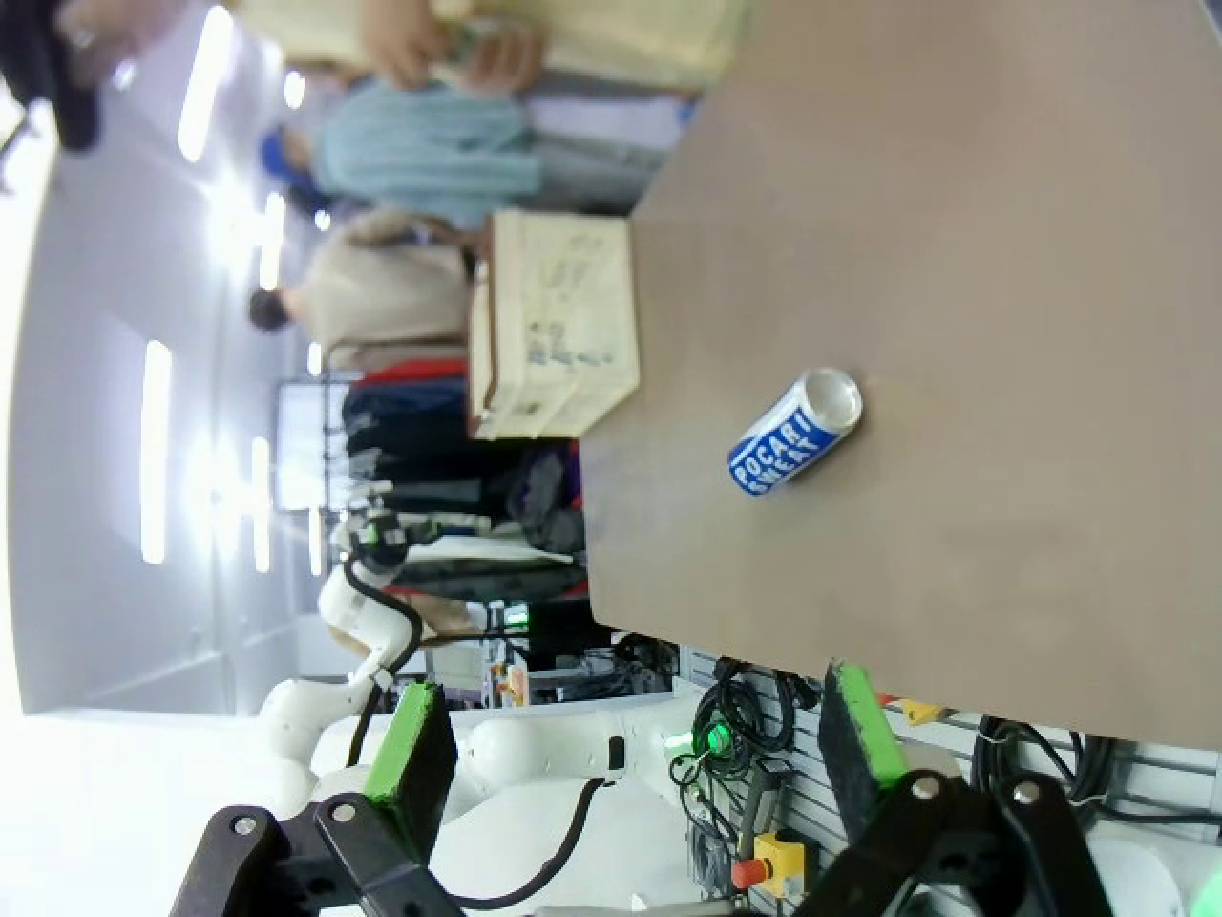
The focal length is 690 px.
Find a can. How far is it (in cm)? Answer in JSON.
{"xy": [816, 411], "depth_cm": 49.4}
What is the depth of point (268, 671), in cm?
392.3
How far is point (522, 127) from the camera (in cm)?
212.8
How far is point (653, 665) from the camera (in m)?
3.248
